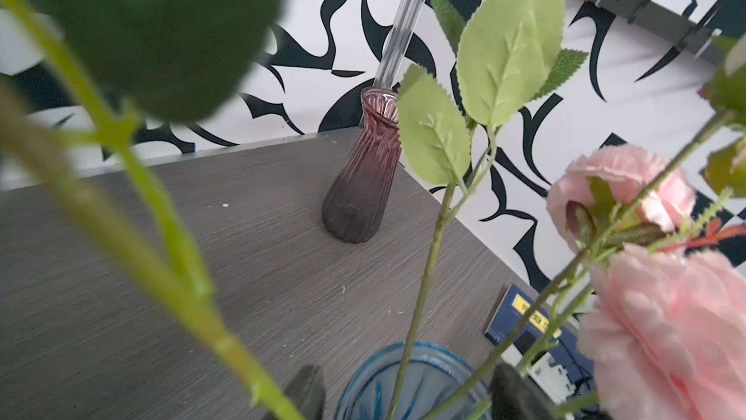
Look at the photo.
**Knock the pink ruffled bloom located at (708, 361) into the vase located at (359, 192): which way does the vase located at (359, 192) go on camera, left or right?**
left

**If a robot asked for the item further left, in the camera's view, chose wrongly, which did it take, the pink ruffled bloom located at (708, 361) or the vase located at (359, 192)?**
the pink ruffled bloom

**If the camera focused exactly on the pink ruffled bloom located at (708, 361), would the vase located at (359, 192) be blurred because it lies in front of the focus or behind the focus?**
behind the focus

